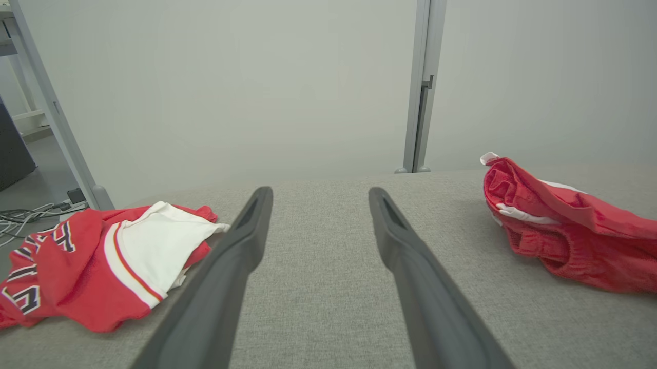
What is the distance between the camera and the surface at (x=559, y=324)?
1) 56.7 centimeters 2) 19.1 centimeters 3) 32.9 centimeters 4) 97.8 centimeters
2) 19.1 centimeters
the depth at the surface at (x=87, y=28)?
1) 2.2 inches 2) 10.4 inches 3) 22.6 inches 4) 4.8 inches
3) 22.6 inches
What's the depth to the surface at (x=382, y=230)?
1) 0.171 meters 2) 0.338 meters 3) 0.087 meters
3) 0.087 meters
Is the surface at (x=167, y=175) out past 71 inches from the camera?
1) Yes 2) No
2) No
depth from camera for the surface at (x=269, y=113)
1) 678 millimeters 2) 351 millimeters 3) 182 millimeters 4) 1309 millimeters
1) 678 millimeters
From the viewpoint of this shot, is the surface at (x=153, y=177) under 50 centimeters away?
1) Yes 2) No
2) No
